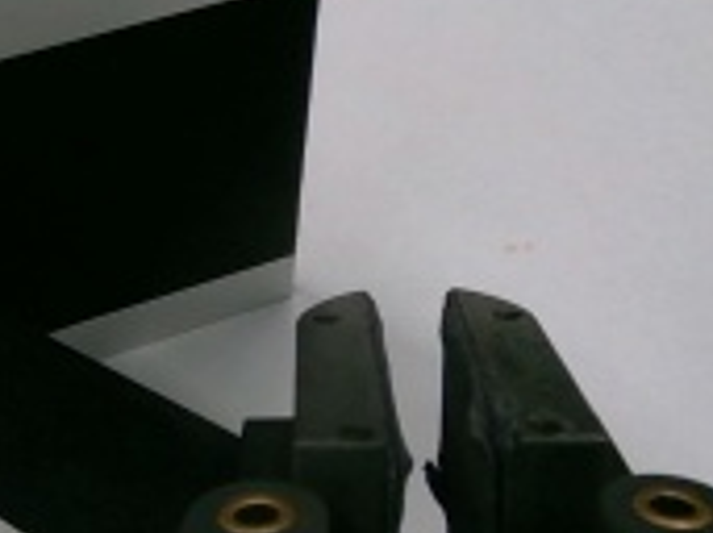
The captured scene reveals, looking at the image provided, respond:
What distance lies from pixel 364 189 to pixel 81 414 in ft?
0.50

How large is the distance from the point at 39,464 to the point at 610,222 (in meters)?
0.19

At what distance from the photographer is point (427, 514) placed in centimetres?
22.1

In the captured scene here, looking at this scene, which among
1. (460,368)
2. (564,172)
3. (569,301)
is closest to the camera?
(460,368)

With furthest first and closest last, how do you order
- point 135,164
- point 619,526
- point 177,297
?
1. point 177,297
2. point 135,164
3. point 619,526

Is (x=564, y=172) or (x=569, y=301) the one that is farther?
(x=564, y=172)

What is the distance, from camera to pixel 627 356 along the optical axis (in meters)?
0.25

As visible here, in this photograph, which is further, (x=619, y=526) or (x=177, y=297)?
(x=177, y=297)

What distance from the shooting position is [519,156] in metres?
0.29

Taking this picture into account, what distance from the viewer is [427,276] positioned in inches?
10.30

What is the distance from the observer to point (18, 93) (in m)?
0.15

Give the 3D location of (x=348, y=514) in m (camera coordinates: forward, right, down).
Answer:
(0.076, -0.001, 0.021)

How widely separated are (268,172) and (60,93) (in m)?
0.06

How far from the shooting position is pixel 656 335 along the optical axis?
25.2 centimetres

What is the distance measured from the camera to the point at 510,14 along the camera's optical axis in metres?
0.33

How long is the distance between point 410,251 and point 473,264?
0.02 metres

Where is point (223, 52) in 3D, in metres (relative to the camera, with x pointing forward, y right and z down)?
(0.166, -0.024, -0.039)

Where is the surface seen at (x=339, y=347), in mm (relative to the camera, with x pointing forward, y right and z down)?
(93, -2, 8)

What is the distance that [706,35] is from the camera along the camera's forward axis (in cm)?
32.6

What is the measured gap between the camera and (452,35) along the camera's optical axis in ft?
1.06

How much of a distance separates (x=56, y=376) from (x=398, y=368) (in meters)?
0.12

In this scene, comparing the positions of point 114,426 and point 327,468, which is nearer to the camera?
point 327,468

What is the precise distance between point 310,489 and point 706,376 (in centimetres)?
19.6
